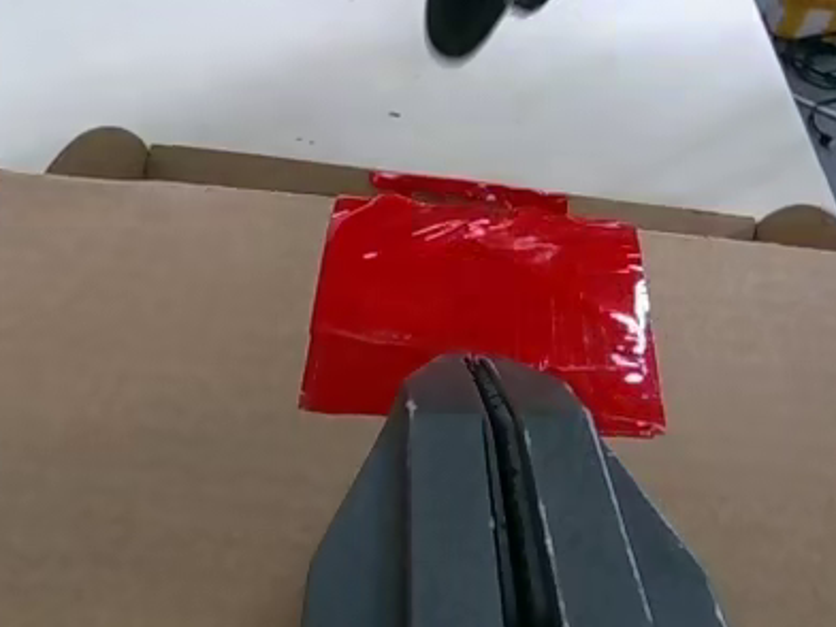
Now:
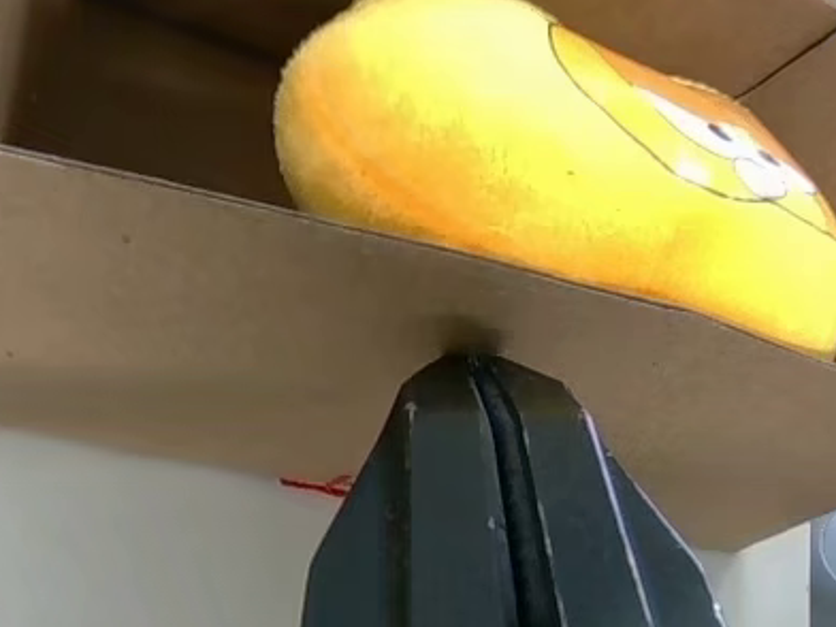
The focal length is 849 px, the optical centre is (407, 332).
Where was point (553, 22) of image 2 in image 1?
hidden
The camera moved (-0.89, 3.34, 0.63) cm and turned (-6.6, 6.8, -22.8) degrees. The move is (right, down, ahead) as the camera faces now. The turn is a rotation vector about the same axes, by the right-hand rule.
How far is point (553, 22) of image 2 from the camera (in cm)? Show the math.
In image 1: hidden, so can't triangulate
Depth by eye ≈ 14.2 cm
